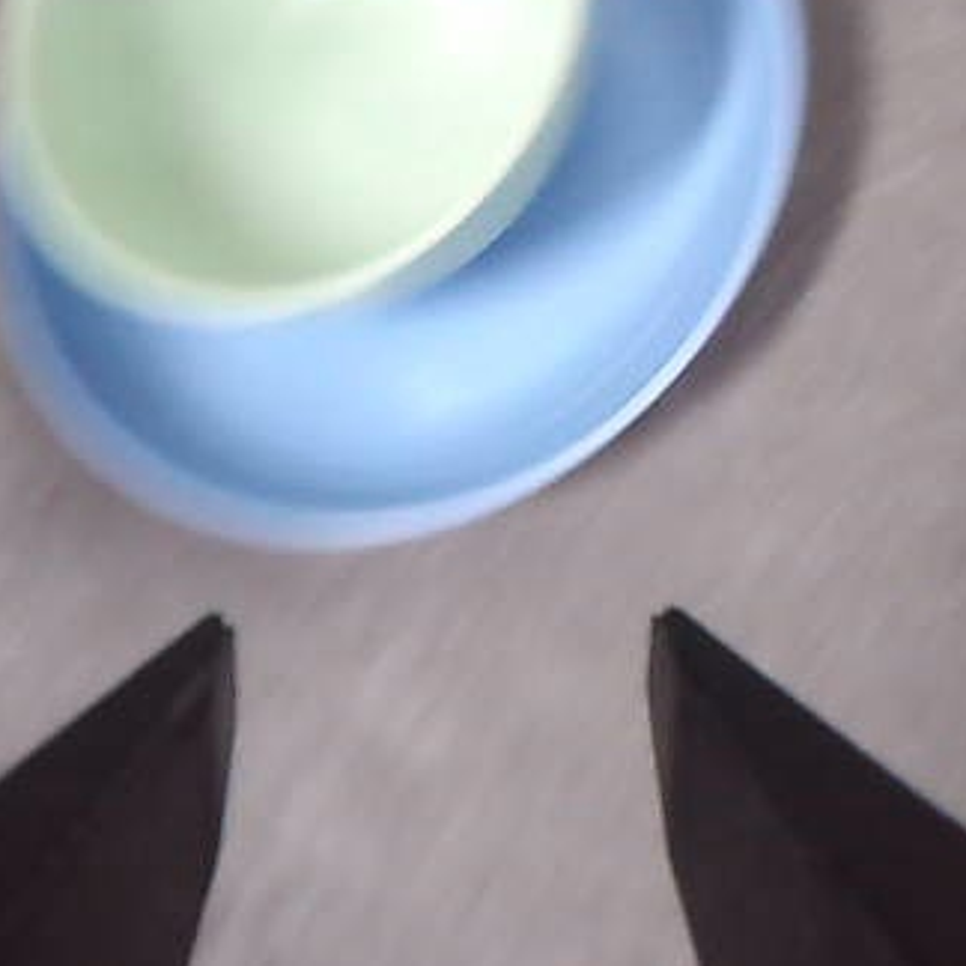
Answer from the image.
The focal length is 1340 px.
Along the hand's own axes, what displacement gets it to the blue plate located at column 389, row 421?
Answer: Go 1.1 centimetres left, 6.0 centimetres down and 18.2 centimetres forward.
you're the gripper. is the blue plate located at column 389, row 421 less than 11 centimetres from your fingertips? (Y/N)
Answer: N
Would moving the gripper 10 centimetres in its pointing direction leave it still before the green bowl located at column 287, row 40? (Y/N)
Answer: Y
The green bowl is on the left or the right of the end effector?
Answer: The green bowl? left.
